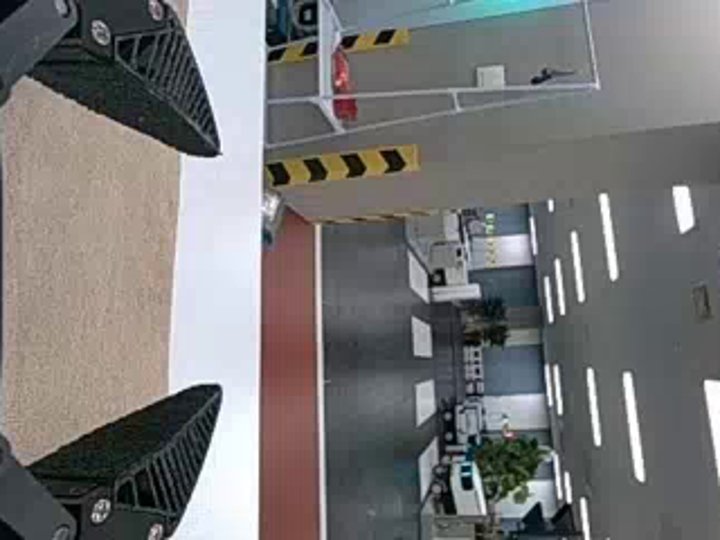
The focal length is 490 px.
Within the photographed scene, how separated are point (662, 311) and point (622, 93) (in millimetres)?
3171

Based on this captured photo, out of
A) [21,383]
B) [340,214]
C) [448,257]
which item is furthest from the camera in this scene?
[448,257]

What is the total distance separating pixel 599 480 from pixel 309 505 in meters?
6.91

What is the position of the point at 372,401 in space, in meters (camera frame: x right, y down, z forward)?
(0.127, 1.202, 4.481)

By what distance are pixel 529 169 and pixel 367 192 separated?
2.743ft

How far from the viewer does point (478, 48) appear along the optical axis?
2241 millimetres

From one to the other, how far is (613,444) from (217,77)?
7.78m

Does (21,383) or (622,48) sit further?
(622,48)

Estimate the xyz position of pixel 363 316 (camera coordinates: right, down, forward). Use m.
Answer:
(0.046, 0.417, 4.460)

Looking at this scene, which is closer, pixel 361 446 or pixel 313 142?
pixel 313 142

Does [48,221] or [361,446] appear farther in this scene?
[361,446]

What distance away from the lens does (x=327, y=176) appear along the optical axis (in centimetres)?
237.7

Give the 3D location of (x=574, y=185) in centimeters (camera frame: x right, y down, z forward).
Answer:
(117.1, -46.0, 254.3)

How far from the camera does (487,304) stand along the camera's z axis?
13566 millimetres

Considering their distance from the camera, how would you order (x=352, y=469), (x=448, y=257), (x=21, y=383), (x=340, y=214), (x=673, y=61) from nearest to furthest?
(x=21, y=383) → (x=673, y=61) → (x=340, y=214) → (x=352, y=469) → (x=448, y=257)

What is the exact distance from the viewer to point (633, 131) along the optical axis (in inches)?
77.64

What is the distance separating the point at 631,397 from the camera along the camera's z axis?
5593 mm

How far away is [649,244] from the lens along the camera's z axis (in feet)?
15.21

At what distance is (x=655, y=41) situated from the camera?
2011mm

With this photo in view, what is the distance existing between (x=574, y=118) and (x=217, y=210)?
6.480 ft

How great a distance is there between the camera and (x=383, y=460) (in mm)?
4640

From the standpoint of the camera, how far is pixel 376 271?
5.05 m

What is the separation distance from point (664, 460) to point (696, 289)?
212.4 centimetres
